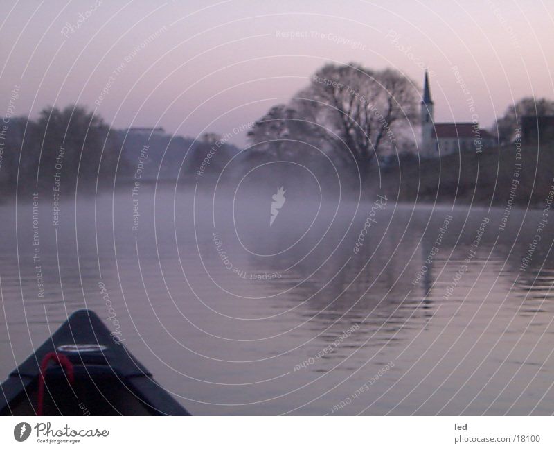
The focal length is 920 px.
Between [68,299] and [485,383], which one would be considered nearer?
[485,383]

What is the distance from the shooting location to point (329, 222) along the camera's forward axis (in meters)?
40.9

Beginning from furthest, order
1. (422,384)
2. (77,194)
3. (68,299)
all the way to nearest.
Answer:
(77,194)
(68,299)
(422,384)

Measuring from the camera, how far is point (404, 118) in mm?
34406

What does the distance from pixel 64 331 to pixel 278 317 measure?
5.32 metres

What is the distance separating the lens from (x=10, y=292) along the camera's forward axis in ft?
52.2

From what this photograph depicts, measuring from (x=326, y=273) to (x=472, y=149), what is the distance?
32484mm

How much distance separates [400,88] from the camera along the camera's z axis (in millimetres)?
32938

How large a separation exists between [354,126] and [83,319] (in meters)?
26.8

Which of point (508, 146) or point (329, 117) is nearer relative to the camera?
point (329, 117)

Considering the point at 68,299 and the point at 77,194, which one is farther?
the point at 77,194

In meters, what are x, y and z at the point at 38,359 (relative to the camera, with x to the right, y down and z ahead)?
(-2.09, 1.18, 8.09)

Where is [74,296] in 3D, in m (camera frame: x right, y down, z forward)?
(-3.50, 1.23, 15.95)

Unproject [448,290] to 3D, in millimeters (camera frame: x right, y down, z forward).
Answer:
(3082, 1171, 16578)

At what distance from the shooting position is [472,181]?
41625mm

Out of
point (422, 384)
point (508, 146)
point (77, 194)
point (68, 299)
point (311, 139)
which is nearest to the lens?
point (422, 384)

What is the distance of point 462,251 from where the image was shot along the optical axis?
25.0 m

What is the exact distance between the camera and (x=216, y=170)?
81.7ft

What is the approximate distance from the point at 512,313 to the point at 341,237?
17.4 m

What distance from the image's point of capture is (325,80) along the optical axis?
30.5 m

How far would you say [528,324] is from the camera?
12.6 m

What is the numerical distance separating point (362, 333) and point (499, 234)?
20.0 meters

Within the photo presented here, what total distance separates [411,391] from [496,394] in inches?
33.4
